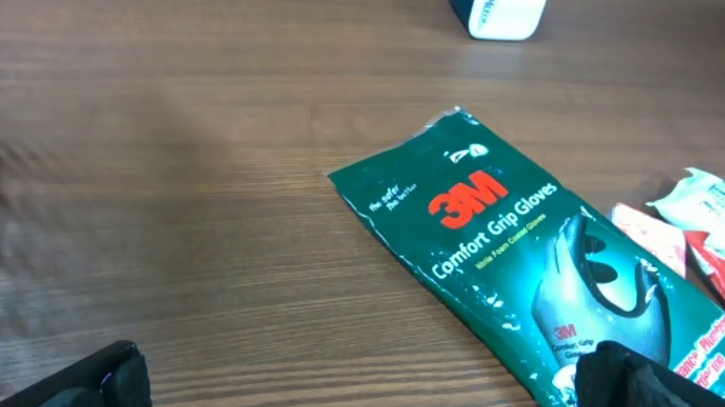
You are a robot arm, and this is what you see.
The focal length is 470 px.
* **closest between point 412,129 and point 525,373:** point 525,373
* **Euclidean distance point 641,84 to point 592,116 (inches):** 4.5
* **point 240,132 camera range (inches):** 14.4
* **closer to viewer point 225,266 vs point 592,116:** point 225,266
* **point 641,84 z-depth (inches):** 20.4
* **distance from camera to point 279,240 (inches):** 12.0
